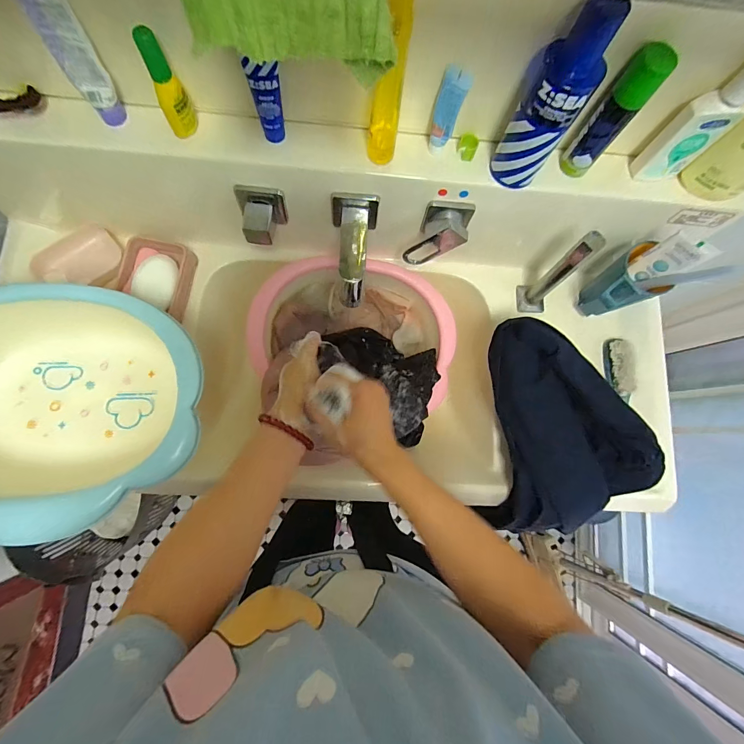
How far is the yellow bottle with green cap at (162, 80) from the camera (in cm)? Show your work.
Opposite edges: (136, 25), (191, 135)
Real span ≈ 12.1 cm
Apparent span = √((191 − 136)² + (135 − 25)²) = 123 px
Focal length ≈ 370 px
Distance = focal length × real span / apparent span = 370 × 12.1 / 123 = 36.4 cm
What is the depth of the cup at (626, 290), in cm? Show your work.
Opposite edges: (582, 315), (670, 283)
Real span ≈ 13.6 cm
Apparent span = √((670 − 582)² + (315 − 283)²) = 94 px
Distance = focal length × real span / apparent span = 370 × 13.6 / 94 = 53.5 cm
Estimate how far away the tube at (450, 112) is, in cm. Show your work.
Opposite edges: (462, 68), (430, 148)
Real span ≈ 9.1 cm
Apparent span = √((462 − 430)² + (148 − 68)²) = 86 px
Distance = focal length × real span / apparent span = 370 × 9.1 / 86 = 39.2 cm
